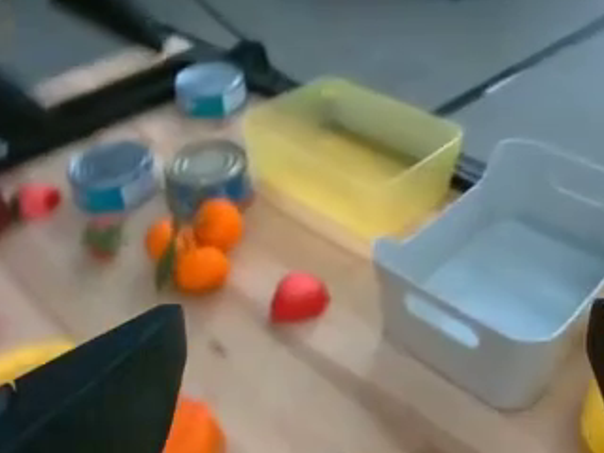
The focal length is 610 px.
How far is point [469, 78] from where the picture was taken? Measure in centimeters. 264.4
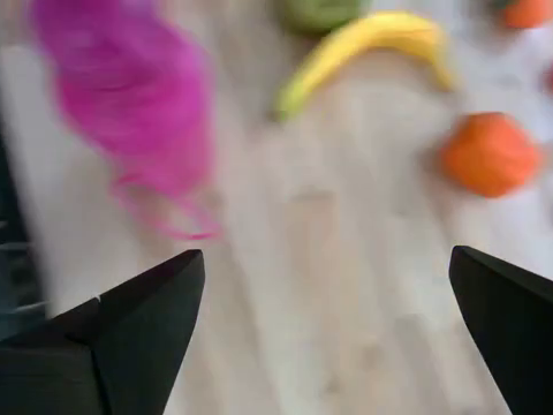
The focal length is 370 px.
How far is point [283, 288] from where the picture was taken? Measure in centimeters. 30.6
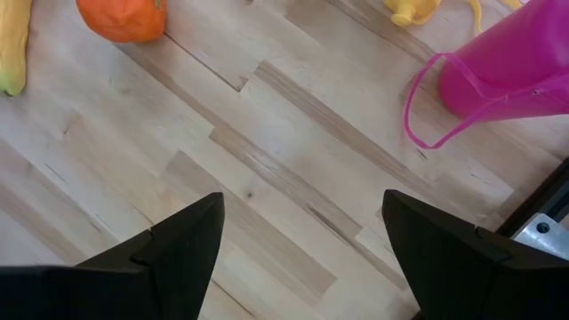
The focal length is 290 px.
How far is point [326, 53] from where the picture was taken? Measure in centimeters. 28.3
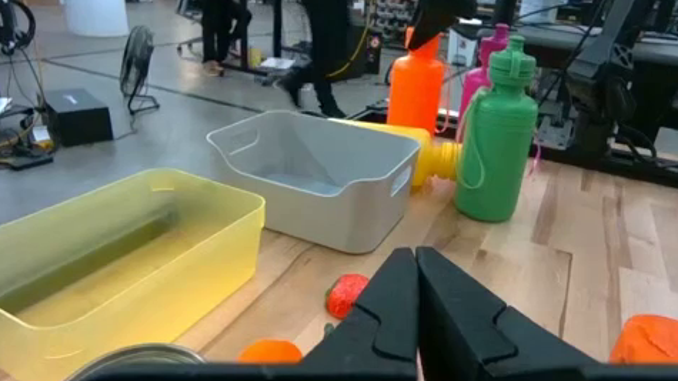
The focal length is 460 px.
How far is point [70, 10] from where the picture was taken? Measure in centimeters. 501.4
